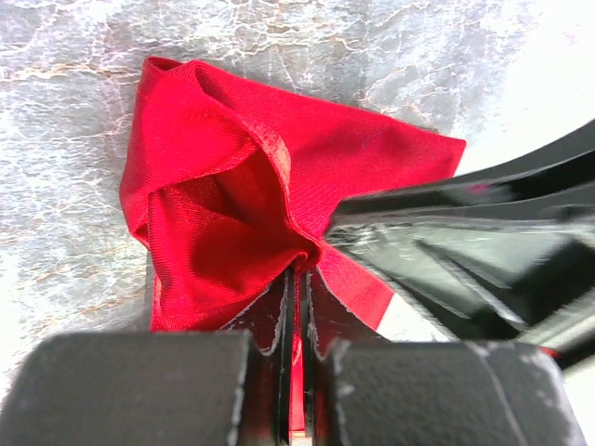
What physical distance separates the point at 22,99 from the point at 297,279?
98mm

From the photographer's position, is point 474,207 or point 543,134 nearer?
point 474,207

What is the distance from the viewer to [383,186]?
0.652ft

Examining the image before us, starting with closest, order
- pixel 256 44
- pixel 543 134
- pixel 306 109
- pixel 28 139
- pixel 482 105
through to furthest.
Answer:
pixel 28 139 → pixel 256 44 → pixel 306 109 → pixel 482 105 → pixel 543 134

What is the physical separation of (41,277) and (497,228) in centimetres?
15.9

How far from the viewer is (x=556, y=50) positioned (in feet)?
0.762

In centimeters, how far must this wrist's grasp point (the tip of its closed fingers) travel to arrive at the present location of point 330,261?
5.6

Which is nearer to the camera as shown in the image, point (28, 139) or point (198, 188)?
point (28, 139)

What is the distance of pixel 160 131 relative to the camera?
117 mm

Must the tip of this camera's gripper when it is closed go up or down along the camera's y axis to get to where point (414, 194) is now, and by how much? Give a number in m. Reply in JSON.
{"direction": "up", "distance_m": 0.031}

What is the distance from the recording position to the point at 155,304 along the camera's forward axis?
15.9cm

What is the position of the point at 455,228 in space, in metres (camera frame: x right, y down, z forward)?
(0.050, 0.001, 0.120)

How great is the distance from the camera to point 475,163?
248mm

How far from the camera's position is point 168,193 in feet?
0.434

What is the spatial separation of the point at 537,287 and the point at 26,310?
7.25 inches

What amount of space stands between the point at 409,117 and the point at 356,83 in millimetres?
44

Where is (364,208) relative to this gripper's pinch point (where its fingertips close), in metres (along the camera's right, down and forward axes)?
(0.028, -0.025, 0.003)

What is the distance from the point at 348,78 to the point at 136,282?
5.00 inches

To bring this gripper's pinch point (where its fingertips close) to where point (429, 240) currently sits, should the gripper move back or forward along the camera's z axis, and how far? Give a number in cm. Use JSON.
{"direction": "back", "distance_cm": 2.3}

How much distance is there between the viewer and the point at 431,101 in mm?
194

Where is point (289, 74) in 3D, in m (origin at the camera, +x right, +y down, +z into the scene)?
(-0.005, -0.060, 0.144)

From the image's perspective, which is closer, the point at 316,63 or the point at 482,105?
the point at 316,63

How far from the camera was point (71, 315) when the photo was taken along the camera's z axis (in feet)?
0.476

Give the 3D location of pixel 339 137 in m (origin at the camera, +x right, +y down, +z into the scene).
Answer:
(0.017, -0.040, 0.170)

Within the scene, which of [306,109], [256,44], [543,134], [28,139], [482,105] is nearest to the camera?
[28,139]

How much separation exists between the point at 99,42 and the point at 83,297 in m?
0.095

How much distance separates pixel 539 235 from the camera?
110mm
